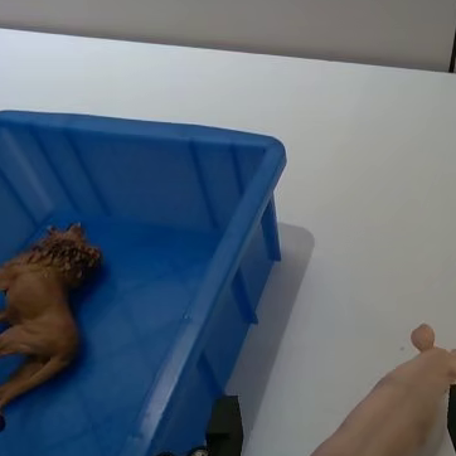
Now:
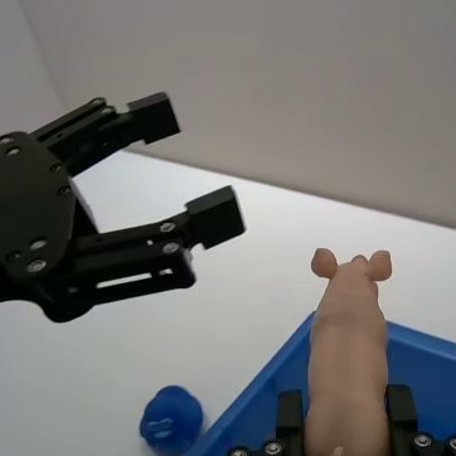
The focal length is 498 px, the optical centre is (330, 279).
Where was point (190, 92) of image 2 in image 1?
out of view
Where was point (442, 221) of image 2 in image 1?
[185, 40]
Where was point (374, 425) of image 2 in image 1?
moved
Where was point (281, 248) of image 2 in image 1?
out of view
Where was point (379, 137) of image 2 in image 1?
out of view
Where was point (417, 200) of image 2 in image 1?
[151, 18]
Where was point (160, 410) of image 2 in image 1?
out of view
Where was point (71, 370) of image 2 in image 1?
out of view
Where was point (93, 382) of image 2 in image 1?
out of view
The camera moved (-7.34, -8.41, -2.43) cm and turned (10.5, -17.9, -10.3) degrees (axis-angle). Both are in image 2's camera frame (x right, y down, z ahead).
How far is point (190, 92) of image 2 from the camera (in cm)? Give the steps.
Same point in image 1: out of view, so can't triangulate
Depth by eye ≈ 67.2 cm
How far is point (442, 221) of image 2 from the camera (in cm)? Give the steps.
Same point in image 1: (185, 40)
Lens distortion: small
Without the rotation = (185, 40) rotated by (-10.5, 17.9, 10.3) degrees = (381, 143)
Parallax in y = 143 - 221 = -78 px
Pixels from centre = 143 - 279 = -136 px
Depth = (focal length × move down - pixels from centre × move ahead) / parallax = (498 × (-8.41) - (-136) × (-2.43)) / (-78) = (-4188.18 - 330.48) / (-78) = -4518.66 / (-78) = 57.9 cm
